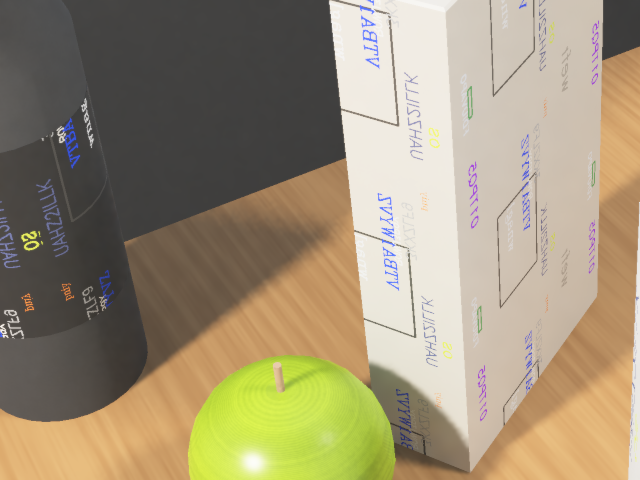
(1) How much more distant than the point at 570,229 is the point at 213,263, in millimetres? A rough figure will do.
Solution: 80
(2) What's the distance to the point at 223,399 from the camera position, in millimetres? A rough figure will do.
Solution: 468
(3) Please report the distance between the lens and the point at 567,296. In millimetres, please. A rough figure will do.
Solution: 537
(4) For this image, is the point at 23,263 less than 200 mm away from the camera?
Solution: no
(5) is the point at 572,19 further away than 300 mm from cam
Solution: yes
